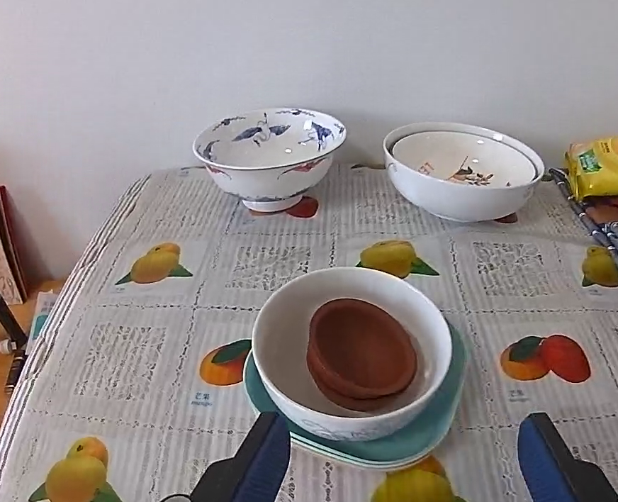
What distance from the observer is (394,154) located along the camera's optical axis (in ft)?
1.73

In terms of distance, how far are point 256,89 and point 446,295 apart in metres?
0.39

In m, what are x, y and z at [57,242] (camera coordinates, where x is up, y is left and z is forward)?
(0.031, 0.479, 0.724)

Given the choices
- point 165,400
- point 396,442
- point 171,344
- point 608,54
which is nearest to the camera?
point 396,442

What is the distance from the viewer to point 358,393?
240 millimetres

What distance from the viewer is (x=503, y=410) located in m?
0.29

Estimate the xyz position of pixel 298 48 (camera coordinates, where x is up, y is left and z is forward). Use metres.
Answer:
(0.273, 0.026, 0.547)

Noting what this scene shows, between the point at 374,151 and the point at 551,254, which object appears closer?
the point at 551,254

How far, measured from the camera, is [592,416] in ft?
0.89

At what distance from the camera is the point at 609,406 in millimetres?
274

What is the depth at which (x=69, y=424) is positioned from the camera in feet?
0.98

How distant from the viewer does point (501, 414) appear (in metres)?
0.28

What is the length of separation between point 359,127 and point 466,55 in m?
0.18

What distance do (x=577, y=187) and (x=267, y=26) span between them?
46.4 cm

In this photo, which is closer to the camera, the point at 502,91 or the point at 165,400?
the point at 165,400

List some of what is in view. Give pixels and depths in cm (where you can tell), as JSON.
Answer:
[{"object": "blue-and-white bowl", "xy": [270, 157]}, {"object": "white bowl", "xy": [281, 363], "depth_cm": 26.2}]

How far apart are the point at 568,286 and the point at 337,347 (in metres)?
0.28

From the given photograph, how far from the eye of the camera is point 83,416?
306 mm
